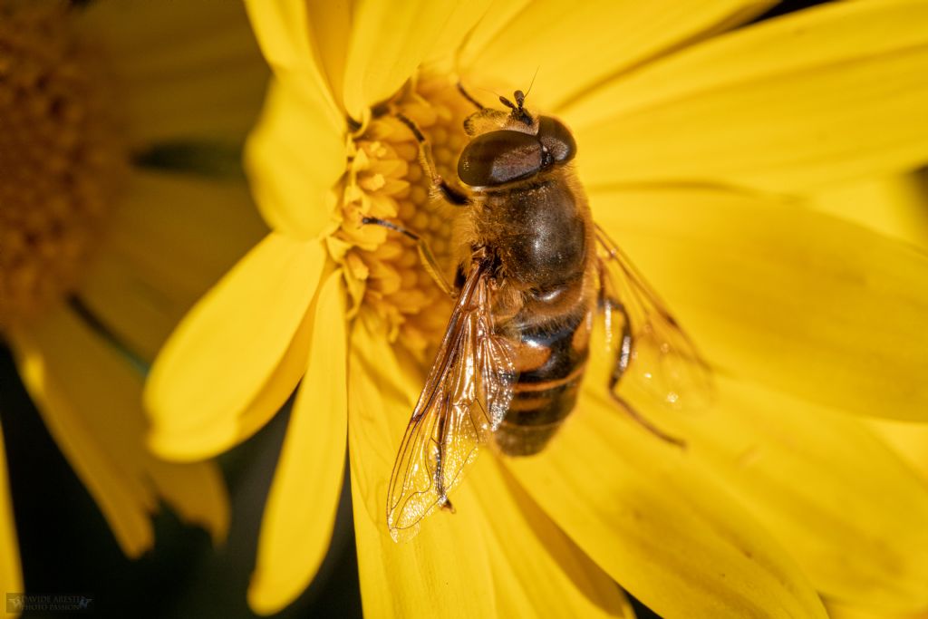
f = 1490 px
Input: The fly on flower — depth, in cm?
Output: 6 centimetres
